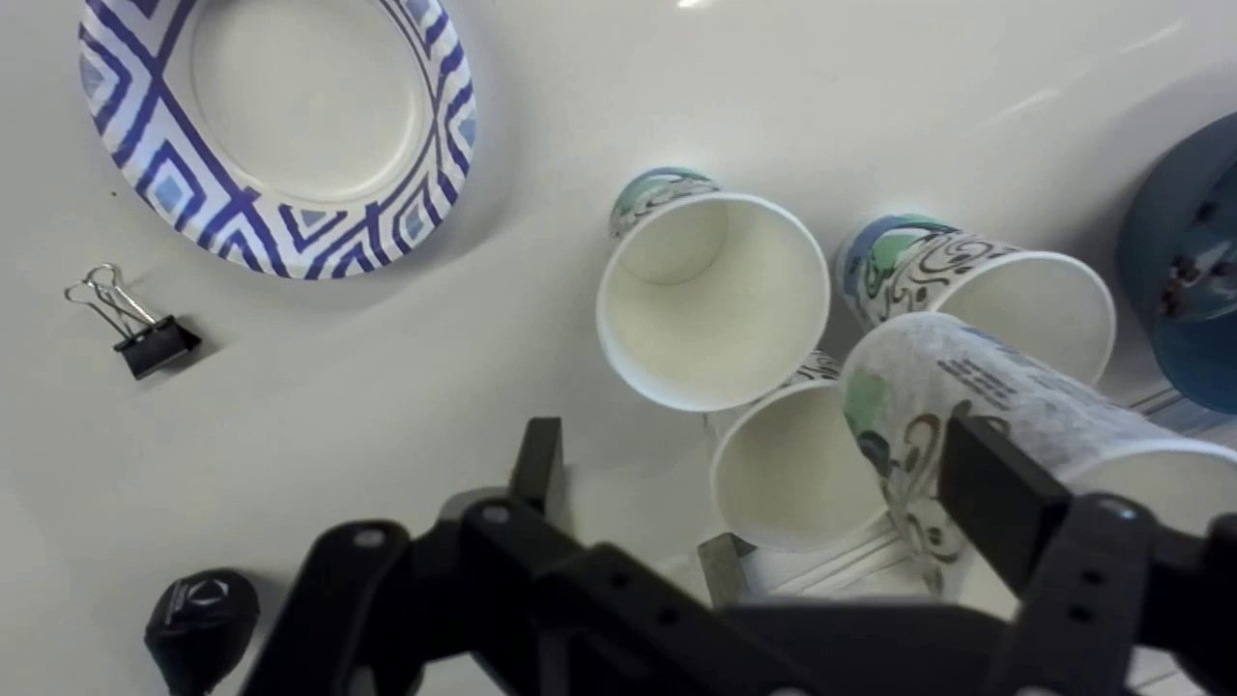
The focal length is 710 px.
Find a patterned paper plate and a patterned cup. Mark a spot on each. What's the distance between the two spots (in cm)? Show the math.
Patterned paper plate: pixel (285, 107), depth ≈ 31.8 cm
Patterned cup: pixel (796, 494), depth ≈ 34.8 cm
Offset in the image plane ≈ 29.7 cm
Depth offset = 34.8 - 31.8 = 3.0 cm
Straight-line distance = √(offset in the image plane² + depth offset²) = √(29.7² + 3.0²) = 29.9 cm
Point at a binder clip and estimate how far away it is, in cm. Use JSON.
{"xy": [160, 341], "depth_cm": 35.2}
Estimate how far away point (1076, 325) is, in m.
0.283
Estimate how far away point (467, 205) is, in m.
0.346
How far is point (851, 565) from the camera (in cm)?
40.2
